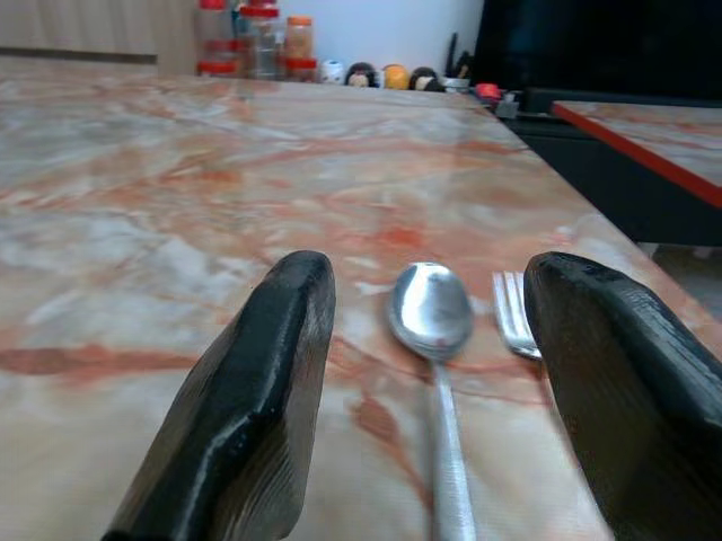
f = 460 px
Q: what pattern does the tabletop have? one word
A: Marbled
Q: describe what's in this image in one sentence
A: Two dark gripper fingers are over a marble-patterned surface with a metal spoon and a fork on it, with jars, small figures and a black screen in the background.
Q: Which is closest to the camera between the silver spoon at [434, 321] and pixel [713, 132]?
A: silver spoon at [434, 321]
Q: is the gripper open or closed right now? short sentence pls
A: The gripper is open.
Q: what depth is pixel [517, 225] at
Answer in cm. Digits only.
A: 33.6
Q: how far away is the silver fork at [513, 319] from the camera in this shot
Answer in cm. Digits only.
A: 22.8
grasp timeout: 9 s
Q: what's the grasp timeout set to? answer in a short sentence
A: The grasp timeout is 9 s.
